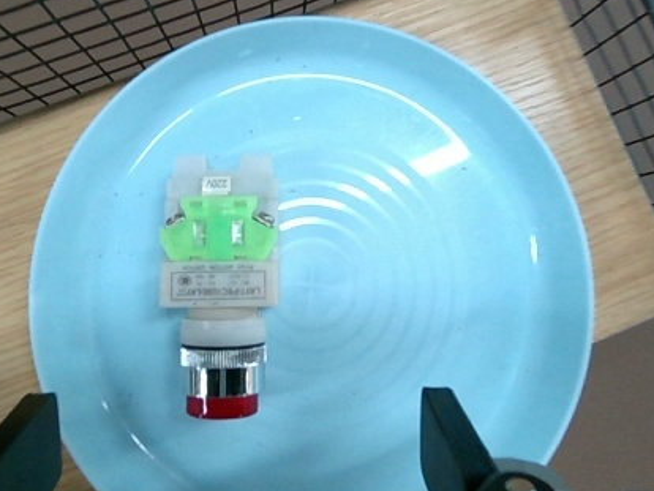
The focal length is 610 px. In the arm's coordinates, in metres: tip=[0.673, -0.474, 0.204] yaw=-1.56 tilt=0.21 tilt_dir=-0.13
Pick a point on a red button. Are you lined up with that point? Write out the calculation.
Red button: at (199, 406)
Going straight down, the gripper lands at: (247, 380)
Gap right in the image ≈ -0.015 m
Gap up in the image ≈ -0.008 m
Image right, in the arm's axes = (cos(yaw), sin(yaw)) = (cos(-1.56), sin(-1.56)) = (0.011, -1.000)
Image up, in the arm's axes = (-sin(yaw), cos(yaw)) = (1.000, 0.011)
Move = gap right × image right + gap up × image up = -0.015 × (0.011, -1.000) + (-0.008) × (1.000, 0.011) = (-0.008, 0.015) m
New position = tip + move = (0.673, -0.474) + (-0.008, 0.015) = (0.665, -0.459) m
Distance to move = √((-0.008)² + 0.015²) = 0.017 m
Lined up (within 0.02 m)? 0.017 < 0.02, so yes
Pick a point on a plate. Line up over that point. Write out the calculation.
Plate: at (438, 261)
Going straight down, the gripper lands at: (247, 380)
Gap right in the image ≈ 0.068 m
Gap up in the image ≈ 0.035 m
Image right, in the arm's axes = (cos(yaw), sin(yaw)) = (cos(-1.56), sin(-1.56)) = (0.011, -1.000)
Image up, in the arm's axes = (-sin(yaw), cos(yaw)) = (1.000, 0.011)
Move = gap right × image right + gap up × image up = 0.068 × (0.011, -1.000) + 0.035 × (1.000, 0.011) = (0.036, -0.068) m
New position = tip + move = (0.673, -0.474) + (0.036, -0.068) = (0.709, -0.542) m
Distance to move = √(0.036² + (-0.068)²) = 0.077 m
Already lined up (within 0.02 m)? 0.077 ≥ 0.02, so no
